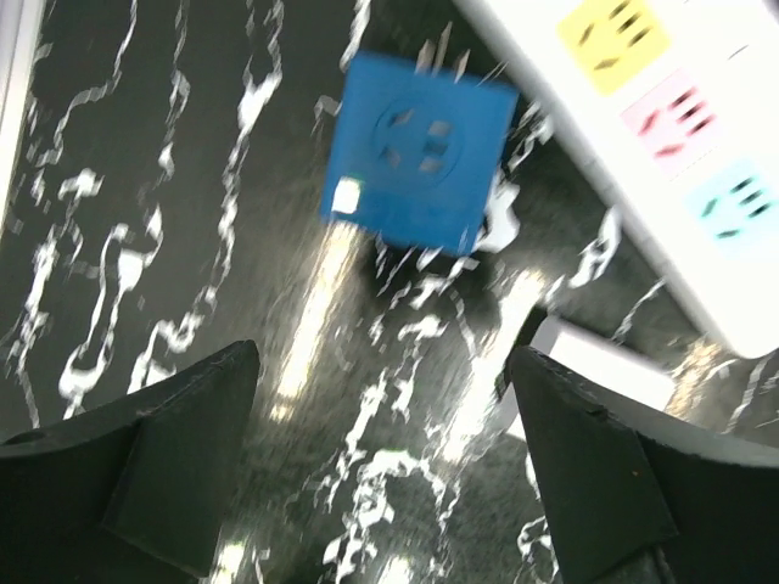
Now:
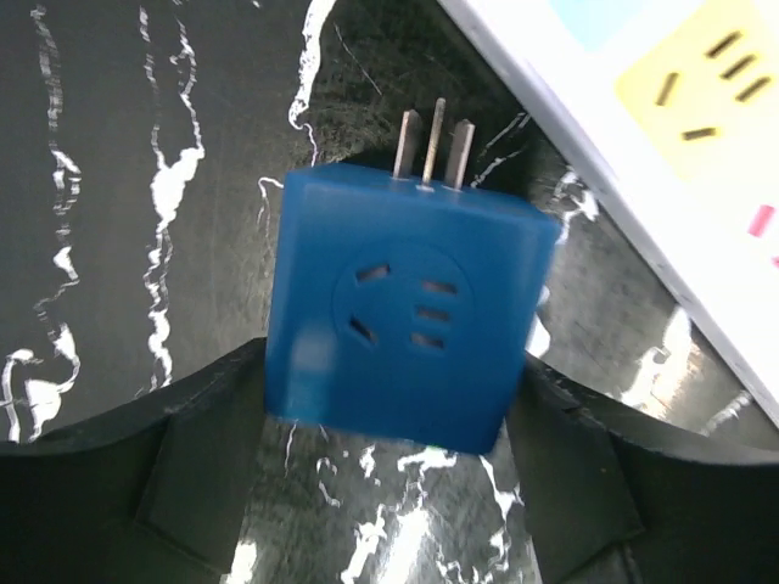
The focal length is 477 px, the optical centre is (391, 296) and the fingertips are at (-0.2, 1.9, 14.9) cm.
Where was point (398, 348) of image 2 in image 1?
[412, 170]
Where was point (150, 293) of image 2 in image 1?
[225, 188]
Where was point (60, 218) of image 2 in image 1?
[168, 128]
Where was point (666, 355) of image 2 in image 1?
[601, 249]
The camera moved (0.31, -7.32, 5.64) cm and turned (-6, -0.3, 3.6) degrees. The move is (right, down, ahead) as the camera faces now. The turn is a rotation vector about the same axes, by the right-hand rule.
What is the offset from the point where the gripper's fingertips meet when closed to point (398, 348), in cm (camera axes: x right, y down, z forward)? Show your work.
Same point in image 1: (412, 170)
Lens distortion: small
Without the rotation = (412, 170) rotated by (6, 0.3, -3.6) degrees = (405, 114)
Shift in y = 114 − 348 = -234 px
Pixels from centre = 114 − 296 = -182 px
Depth = (focal length × move down − pixels from centre × move ahead) / shift = (477 × (-7.32) − (-182) × 5.64) / (-234) = (-3491.64 − (-1026.48)) / (-234) = -2465.16 / (-234) = 10.5 cm
Right of the camera = (x − centre x) × depth / focal length = (398 − 391) × 10.5 / 477 = 0.2 cm
Down from the camera = (y − centre y) × depth / focal length = (348 − 296) × 10.5 / 477 = 1.1 cm
Offset = (right, down, depth) − fingertips = (0.2, 1.1, 10.5) − (-0.2, 1.9, 14.9) = (0.4, -0.8, -4.4) cm
Between the fingers? no
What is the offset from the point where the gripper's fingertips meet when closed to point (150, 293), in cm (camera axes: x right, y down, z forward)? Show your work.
Same point in image 1: (225, 188)
Lens distortion: small
Without the rotation = (225, 188) rotated by (6, 0.3, -3.6) degrees = (215, 145)
Shift in y = 145 − 293 = -148 px
Pixels from centre = 145 − 296 = -151 px
Depth = (focal length × move down − pixels from centre × move ahead) / shift = (477 × (-7.32) − (-151) × 5.64) / (-148) = (-3491.64 − (-851.64)) / (-148) = -2640 / (-148) = 17.8 cm
Right of the camera = (x − centre x) × depth / focal length = (150 − 391) × 17.8 / 477 = -9.0 cm
Down from the camera = (y − centre y) × depth / focal length = (293 − 296) × 17.8 / 477 = -0.1 cm
Offset = (right, down, depth) − fingertips = (-9.0, -0.1, 17.8) − (-0.2, 1.9, 14.9) = (-8.8, -2.0, 2.9) cm
Between the fingers? no
